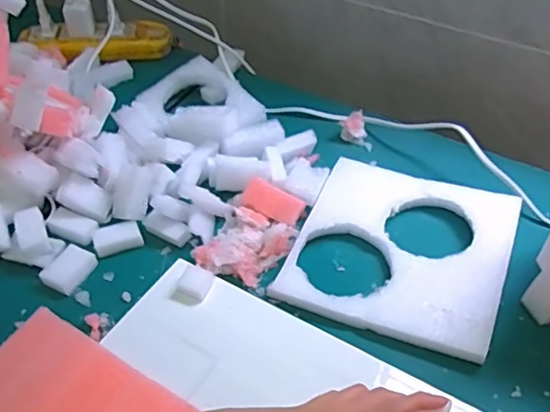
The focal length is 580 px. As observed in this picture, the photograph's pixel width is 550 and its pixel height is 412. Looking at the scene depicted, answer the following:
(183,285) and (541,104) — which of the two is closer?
(183,285)

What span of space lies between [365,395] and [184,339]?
0.497 ft

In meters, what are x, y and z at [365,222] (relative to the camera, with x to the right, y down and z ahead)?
(0.081, 0.018, 0.533)

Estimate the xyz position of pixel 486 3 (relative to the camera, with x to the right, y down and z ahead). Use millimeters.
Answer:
(223, -207, 680)

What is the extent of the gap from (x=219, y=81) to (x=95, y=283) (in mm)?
287

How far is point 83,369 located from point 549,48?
0.574 meters

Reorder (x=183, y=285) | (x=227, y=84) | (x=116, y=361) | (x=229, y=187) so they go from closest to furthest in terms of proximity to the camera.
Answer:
(x=116, y=361) < (x=183, y=285) < (x=229, y=187) < (x=227, y=84)

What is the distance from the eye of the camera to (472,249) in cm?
50.4

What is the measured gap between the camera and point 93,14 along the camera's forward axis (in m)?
0.740

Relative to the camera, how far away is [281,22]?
84.2cm

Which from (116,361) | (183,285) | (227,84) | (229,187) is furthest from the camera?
(227,84)

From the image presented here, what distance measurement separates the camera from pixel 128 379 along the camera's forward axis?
40.4 centimetres

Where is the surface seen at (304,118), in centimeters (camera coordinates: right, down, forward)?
(3.0, -8.7, 64.7)

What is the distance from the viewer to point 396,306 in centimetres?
46.6

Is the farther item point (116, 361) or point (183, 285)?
point (183, 285)

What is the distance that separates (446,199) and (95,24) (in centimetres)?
47.5

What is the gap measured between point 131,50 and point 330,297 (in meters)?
0.417

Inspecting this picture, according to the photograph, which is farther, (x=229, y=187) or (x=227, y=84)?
(x=227, y=84)

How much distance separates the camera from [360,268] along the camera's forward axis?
0.510m

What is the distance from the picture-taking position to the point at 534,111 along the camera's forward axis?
683 mm

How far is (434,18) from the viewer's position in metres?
0.728

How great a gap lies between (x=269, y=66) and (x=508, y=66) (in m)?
0.335

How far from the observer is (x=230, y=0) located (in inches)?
34.19
